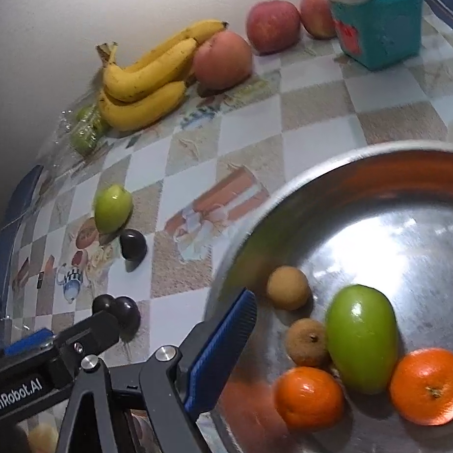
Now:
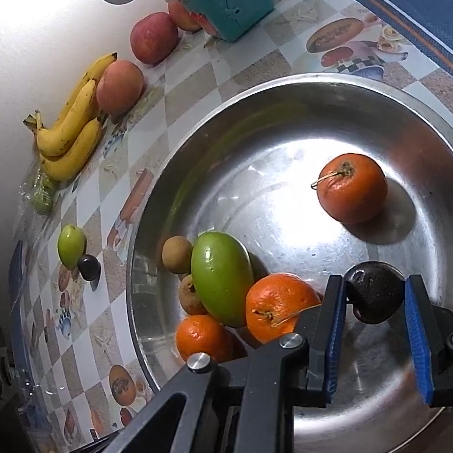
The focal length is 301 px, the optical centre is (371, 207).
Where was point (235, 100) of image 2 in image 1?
[402, 147]
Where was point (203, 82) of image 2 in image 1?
[333, 100]
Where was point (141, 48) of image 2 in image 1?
[259, 30]
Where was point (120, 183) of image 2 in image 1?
[200, 167]
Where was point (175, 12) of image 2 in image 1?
[309, 10]
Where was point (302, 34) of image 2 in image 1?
out of view
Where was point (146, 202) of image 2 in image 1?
[264, 216]
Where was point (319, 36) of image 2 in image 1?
out of view
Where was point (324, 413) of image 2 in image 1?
out of view
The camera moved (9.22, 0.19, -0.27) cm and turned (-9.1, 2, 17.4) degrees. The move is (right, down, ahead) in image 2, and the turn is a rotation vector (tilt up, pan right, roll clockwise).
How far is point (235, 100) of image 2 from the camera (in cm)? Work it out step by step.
In image 1: (402, 147)
Lens distortion: too large to triangulate
Depth ≈ 18.1 cm
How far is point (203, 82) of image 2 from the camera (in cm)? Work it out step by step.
In image 1: (333, 100)
Lens distortion: too large to triangulate
Depth ≈ 25.0 cm
